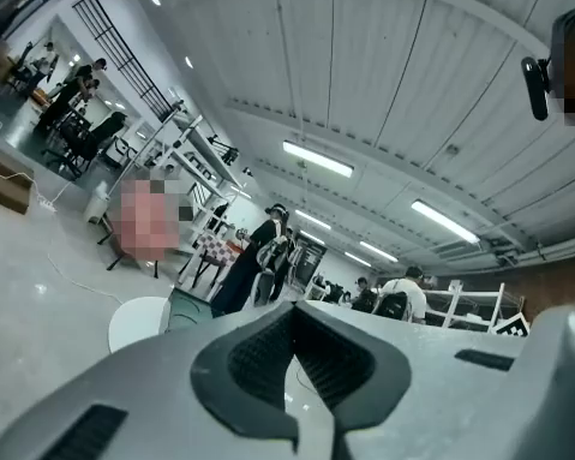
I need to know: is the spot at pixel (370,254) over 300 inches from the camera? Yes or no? no
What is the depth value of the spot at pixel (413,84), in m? 1.197 metres
